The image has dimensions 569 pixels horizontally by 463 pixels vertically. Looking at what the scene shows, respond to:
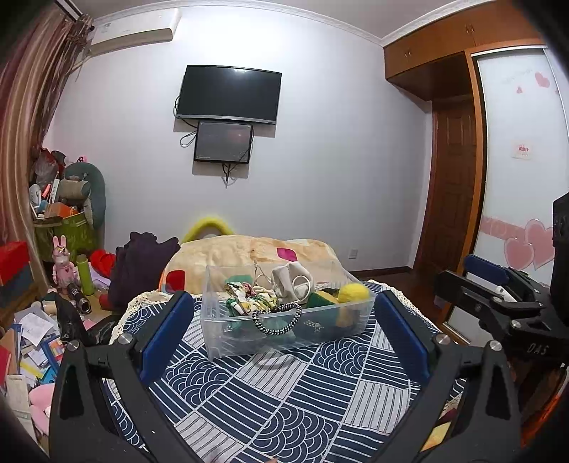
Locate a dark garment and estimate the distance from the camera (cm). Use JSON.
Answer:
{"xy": [142, 264], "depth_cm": 66.2}

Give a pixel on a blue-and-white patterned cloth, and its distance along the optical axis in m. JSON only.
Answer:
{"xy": [285, 402], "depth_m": 0.195}

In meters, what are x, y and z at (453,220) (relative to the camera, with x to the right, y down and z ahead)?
(1.687, -0.098, 1.702)

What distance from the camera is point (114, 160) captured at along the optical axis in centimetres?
122.8

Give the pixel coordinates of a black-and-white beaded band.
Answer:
(276,322)

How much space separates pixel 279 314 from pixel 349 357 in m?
0.126

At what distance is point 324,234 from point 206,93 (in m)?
1.483

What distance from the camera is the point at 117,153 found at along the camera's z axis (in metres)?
1.222

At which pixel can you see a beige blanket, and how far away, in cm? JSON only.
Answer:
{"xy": [249, 253], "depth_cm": 83.4}

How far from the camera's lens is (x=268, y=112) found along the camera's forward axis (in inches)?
56.05

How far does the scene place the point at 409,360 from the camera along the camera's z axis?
69 millimetres

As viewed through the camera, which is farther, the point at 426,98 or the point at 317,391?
the point at 426,98

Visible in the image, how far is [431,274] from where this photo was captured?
76.94 inches

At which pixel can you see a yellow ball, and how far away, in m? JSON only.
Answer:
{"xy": [353, 293], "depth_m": 0.307}

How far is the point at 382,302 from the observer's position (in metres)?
0.102

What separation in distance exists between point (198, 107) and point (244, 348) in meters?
1.543

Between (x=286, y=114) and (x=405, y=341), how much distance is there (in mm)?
1727

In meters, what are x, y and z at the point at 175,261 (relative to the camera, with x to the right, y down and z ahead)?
(-0.394, 0.112, 0.712)

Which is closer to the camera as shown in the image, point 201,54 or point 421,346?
point 421,346

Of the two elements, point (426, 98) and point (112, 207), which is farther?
point (426, 98)

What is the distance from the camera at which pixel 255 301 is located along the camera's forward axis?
29.7cm

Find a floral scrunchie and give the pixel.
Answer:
(249, 296)

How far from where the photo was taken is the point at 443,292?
0.115 meters
